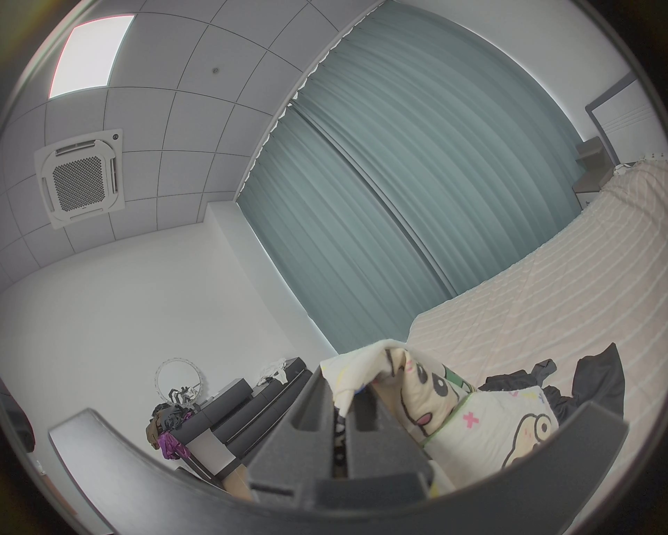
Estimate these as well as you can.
<question>What's the z-distance of the spot at x=434, y=225 from the camera, in feet? Roughly is fine. Write numbers in words.</question>
<answer>four feet</answer>
<question>Taking depth into account, what's the distance between the spot at x=434, y=192 and the spot at x=218, y=323, in feet? Roughly is fine. Write numbers in words.</question>
<answer>eight feet</answer>
<question>Tell me the distance from the viewpoint to the spot at x=235, y=383. Give it in feet. Roughly is fine. Write numbers in words.</question>
<answer>five feet</answer>
